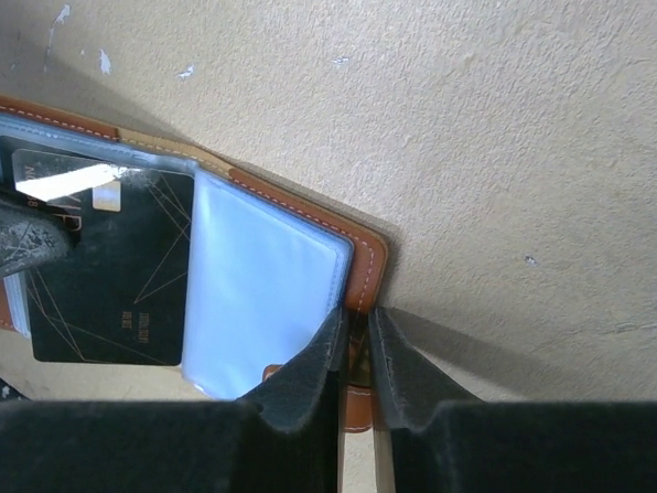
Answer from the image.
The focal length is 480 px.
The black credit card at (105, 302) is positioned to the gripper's left.
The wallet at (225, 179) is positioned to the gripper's left.
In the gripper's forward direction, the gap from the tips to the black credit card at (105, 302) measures 1.9 centimeters.
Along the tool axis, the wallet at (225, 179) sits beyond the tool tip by 3.6 centimeters.
